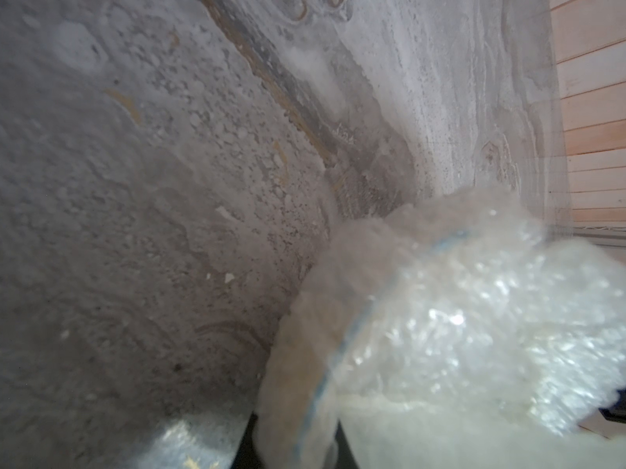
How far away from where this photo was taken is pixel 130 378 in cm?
7.4

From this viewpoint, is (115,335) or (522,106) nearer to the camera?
(115,335)

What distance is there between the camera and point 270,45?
9.6 centimetres

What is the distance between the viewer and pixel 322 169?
11.8 centimetres

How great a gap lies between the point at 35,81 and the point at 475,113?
0.850ft

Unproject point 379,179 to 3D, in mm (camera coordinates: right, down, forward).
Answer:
(35, -27, 145)

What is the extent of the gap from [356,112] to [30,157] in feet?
0.387

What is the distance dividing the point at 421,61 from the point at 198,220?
0.157m

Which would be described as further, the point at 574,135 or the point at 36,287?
the point at 574,135

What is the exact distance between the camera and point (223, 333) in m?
0.093

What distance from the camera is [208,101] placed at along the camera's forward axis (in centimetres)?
8.3

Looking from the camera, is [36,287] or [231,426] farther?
[231,426]

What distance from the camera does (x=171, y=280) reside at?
0.079 metres

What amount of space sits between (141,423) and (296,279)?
2.69 inches

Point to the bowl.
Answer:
[358, 325]

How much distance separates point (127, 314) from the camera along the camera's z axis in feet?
0.237

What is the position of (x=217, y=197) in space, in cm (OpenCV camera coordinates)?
(-3.3, -1.1, 8.7)

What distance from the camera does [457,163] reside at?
206 mm
